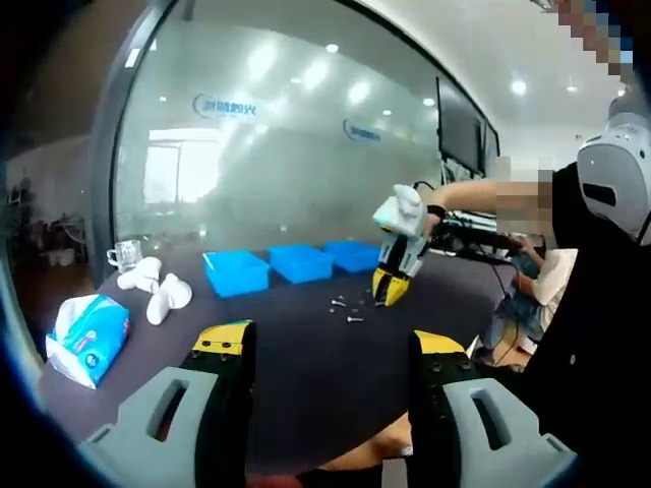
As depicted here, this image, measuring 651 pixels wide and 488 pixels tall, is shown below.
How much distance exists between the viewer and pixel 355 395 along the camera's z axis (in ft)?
0.564

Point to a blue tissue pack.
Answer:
(86, 341)

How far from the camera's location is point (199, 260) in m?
0.564

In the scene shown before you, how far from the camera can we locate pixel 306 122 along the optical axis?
791 millimetres

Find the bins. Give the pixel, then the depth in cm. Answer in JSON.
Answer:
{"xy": [237, 271], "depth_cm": 37.9}

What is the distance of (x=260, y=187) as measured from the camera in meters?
0.740

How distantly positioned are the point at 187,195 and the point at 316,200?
1.666 ft

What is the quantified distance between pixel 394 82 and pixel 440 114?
0.556m

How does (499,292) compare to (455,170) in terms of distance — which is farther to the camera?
(455,170)

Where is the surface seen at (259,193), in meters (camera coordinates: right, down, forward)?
(-0.260, -0.148, 0.742)

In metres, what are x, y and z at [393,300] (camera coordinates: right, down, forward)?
(0.107, 0.115, 0.355)

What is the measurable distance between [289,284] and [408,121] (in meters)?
1.209

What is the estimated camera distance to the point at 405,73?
43.39 inches

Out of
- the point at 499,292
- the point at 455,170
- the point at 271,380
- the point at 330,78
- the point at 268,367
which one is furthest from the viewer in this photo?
the point at 455,170

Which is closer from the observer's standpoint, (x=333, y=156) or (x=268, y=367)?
(x=268, y=367)

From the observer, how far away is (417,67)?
3.864ft

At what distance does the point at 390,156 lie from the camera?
109.8 centimetres

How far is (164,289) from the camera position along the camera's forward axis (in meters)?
0.282

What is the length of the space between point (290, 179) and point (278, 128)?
20.7cm

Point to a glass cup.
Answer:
[123, 253]
